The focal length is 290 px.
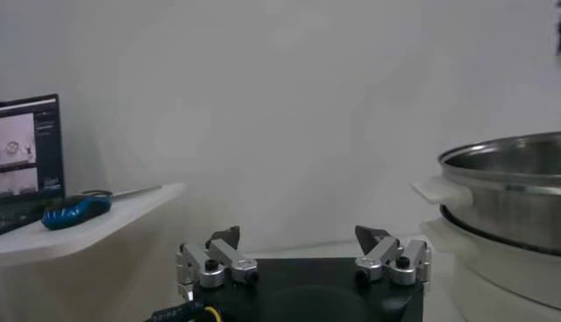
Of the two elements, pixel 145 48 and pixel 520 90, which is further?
pixel 145 48

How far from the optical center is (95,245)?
2.557 ft

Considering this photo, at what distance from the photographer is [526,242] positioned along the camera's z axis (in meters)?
0.27

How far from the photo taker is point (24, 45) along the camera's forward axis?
73.2 centimetres

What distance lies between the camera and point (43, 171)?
0.65 m

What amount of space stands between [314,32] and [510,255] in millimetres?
547

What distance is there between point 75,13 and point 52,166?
1.256 feet

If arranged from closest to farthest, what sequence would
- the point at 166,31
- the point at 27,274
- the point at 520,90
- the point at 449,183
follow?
1. the point at 449,183
2. the point at 520,90
3. the point at 166,31
4. the point at 27,274

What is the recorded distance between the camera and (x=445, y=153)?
41.8cm

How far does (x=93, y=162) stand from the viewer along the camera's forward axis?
0.75 metres

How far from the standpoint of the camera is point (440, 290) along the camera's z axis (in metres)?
0.45

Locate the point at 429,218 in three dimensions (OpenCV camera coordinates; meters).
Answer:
(0.336, 0.126, 0.659)

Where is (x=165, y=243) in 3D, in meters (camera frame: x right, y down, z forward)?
(-0.309, 0.210, 0.751)

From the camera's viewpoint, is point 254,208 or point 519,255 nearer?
point 519,255

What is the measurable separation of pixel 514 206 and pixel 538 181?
33 millimetres

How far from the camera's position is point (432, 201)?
0.32m

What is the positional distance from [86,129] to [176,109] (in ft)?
0.84

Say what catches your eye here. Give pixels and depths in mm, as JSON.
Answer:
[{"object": "lit screen", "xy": [26, 161], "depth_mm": 658}]
